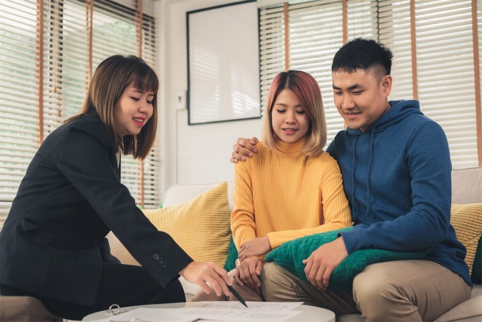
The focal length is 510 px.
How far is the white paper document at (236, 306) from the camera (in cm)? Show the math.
Opposite edges: (185, 305), (299, 305)
Actual span ~ 30.7 cm
Apparent span = 299 - 185 = 114 px
Depth = focal length * actual span / apparent span = 510 * 30.7 / 114 = 137.3 cm
